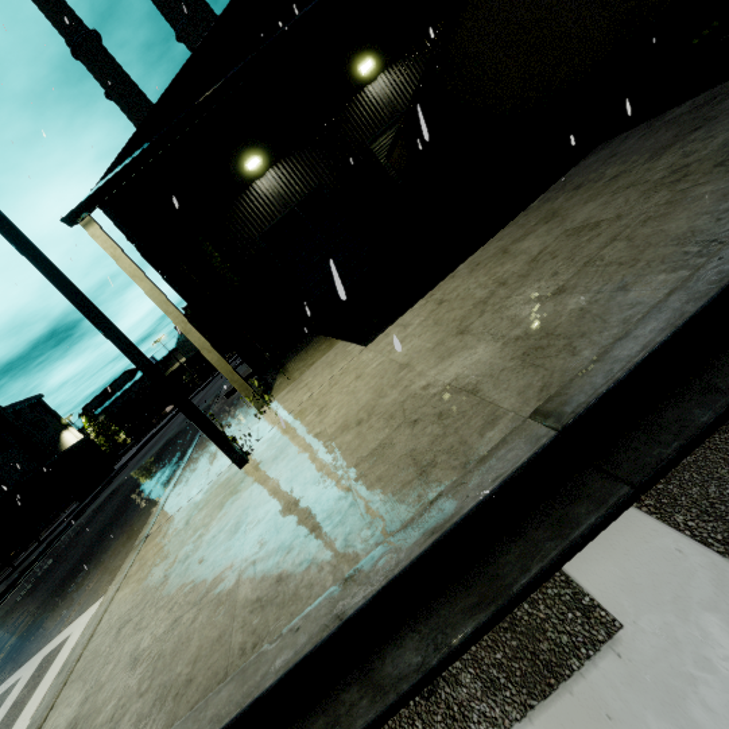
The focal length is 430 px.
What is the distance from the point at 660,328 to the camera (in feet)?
8.36

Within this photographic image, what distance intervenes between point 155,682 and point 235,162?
15.0 metres

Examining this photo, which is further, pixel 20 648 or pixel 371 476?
pixel 20 648

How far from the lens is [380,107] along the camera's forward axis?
1540cm

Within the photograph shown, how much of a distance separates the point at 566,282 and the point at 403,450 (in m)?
2.18

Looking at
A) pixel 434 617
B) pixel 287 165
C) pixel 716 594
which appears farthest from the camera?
pixel 287 165

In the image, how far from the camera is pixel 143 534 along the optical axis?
7.45 metres

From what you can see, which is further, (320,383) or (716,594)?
(320,383)

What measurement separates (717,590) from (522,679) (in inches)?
32.1

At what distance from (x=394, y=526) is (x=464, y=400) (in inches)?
48.5

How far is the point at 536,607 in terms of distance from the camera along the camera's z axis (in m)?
1.96

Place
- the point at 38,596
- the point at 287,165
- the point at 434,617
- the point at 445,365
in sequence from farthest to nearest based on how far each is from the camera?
the point at 287,165 > the point at 38,596 > the point at 445,365 > the point at 434,617

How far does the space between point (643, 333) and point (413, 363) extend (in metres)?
2.76

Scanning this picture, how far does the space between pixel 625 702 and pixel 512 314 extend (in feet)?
10.9

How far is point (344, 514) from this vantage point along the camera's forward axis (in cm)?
329

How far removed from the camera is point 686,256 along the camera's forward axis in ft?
9.99

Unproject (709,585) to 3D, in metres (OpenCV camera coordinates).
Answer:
(1.28, 0.83, 1.60)

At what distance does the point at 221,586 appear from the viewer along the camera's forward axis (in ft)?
12.1

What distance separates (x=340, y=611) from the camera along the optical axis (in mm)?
2360

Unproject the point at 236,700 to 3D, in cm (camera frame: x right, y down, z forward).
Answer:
(-73, 190, 232)

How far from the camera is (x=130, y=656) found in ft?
12.4

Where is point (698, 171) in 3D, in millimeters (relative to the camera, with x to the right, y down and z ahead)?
(3010, -1723, 4083)

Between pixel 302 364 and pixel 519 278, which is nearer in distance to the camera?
pixel 519 278
